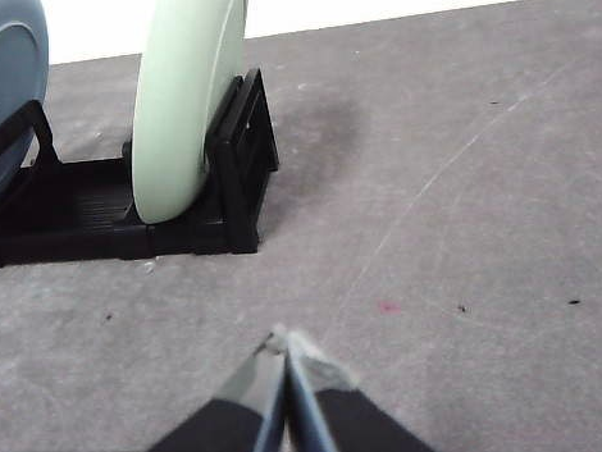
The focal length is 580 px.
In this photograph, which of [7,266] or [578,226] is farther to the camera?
[7,266]

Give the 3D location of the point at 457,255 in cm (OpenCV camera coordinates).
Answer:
(8.9, 1.7, 32.9)

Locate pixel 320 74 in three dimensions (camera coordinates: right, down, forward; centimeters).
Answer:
(2.0, -15.6, 59.8)

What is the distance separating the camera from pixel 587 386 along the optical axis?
0.806ft

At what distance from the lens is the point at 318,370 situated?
0.108 meters

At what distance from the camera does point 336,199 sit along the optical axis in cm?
39.8

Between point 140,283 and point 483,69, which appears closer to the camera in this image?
point 140,283

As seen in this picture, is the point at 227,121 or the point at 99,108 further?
the point at 99,108

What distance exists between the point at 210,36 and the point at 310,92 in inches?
10.89

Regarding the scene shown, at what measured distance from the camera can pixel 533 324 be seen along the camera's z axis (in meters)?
0.278

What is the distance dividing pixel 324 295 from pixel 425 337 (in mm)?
62

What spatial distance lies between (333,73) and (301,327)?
364 mm

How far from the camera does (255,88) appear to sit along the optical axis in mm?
399

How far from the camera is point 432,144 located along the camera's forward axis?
1.448 ft

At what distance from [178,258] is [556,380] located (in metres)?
0.227

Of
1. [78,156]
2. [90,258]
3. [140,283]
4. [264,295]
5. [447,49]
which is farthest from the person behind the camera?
[447,49]

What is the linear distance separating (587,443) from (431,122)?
29.8 centimetres

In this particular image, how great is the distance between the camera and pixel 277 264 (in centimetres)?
34.8

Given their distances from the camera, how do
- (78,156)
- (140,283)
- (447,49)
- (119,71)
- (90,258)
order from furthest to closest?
(119,71), (447,49), (78,156), (90,258), (140,283)

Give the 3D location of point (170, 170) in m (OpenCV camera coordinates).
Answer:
(-0.069, -0.029, 0.306)

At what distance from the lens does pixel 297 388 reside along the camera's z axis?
104mm

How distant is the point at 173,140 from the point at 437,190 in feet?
0.602

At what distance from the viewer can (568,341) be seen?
10.51 inches
